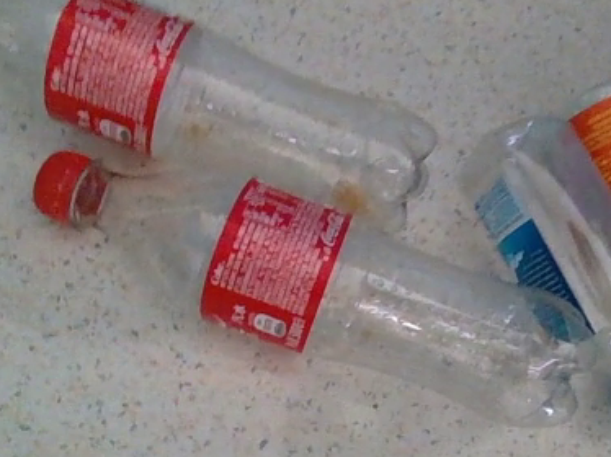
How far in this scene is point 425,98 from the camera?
1.207 ft

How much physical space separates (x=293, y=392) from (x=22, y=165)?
15.9 cm

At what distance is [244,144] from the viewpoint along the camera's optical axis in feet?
0.926

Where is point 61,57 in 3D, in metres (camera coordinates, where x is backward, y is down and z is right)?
(-0.267, -0.066, -0.095)

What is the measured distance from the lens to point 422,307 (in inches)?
10.15

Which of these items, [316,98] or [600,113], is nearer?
[316,98]

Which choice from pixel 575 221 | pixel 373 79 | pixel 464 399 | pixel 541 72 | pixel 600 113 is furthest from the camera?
pixel 541 72

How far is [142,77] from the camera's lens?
268mm

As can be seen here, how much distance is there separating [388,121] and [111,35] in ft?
0.385

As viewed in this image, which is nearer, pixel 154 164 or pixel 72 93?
pixel 72 93

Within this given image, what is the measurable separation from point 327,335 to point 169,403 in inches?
2.96

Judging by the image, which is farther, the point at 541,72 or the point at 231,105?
the point at 541,72

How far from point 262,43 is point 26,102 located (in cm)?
12.2

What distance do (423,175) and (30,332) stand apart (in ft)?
0.599

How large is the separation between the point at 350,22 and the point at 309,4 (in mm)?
25

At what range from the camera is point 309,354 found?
292mm

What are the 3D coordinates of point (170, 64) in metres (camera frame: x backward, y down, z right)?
(-0.270, -0.065, -0.053)

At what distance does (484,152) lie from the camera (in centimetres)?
31.5

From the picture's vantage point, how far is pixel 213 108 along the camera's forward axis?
10.96 inches

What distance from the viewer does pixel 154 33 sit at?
0.894 ft

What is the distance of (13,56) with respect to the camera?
295 mm

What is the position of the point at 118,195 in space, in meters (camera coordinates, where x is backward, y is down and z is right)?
(-0.305, -0.015, -0.085)

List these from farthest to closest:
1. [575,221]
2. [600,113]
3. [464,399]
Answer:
1. [600,113]
2. [575,221]
3. [464,399]
